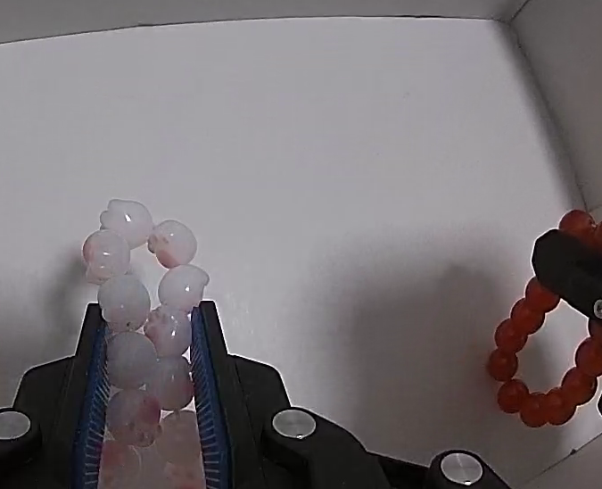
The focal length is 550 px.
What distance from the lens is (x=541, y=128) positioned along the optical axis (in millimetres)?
263

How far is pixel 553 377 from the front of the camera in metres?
0.226

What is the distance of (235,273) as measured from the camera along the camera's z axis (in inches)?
7.41

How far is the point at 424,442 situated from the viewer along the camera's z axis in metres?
0.197

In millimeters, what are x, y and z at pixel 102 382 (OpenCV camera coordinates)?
(-35, 26, 93)

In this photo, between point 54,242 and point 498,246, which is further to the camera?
point 498,246

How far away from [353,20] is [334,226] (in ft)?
0.329

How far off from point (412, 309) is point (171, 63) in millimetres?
133

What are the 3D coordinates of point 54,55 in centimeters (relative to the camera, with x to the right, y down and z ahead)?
(-9.1, -7.2, 18.4)

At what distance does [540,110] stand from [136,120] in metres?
0.206

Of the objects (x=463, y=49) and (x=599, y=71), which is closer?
(x=599, y=71)

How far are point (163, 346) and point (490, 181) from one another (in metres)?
0.179

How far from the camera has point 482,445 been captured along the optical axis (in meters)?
0.206

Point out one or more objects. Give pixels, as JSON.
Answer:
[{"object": "pale pink bracelet", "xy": [149, 385]}]

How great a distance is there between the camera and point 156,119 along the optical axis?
0.632ft

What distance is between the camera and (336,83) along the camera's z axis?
224mm

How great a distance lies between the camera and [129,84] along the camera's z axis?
192 millimetres

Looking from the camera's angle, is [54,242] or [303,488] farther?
[54,242]
